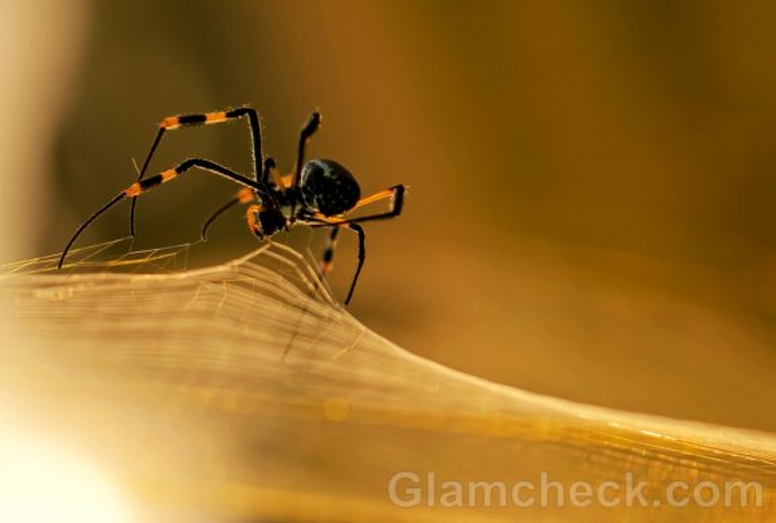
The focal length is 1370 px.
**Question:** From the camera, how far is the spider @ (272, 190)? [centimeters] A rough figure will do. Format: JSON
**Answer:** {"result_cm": 18}

